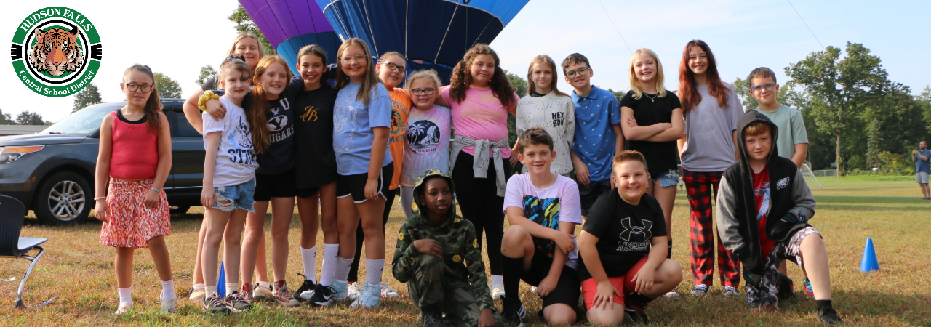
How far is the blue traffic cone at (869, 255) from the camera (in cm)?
505.7
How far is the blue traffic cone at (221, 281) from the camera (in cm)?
397.1
